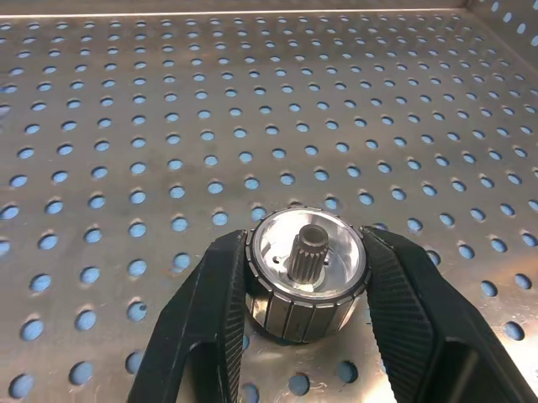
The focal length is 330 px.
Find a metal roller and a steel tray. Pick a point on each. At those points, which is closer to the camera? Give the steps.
Metal roller: pixel (308, 253), depth ≈ 8.6 cm
Steel tray: pixel (251, 108), depth ≈ 18.5 cm
Comparison: 8.6 < 18.5
Closer: metal roller
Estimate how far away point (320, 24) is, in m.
0.25
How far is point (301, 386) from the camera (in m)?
0.10
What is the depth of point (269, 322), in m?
0.09
